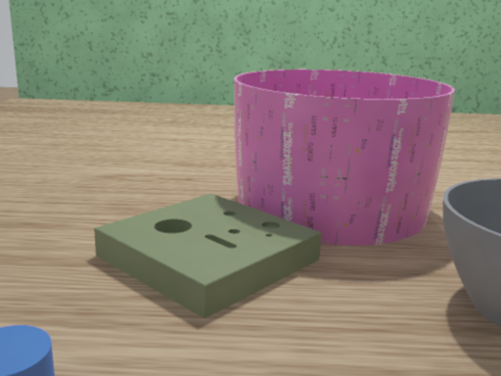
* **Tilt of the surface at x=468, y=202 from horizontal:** 78°
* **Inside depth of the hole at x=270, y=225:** 3 millimeters
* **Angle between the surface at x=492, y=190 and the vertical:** 8°
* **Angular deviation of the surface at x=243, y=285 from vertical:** 0°
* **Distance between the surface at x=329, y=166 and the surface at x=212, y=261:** 105 millimeters
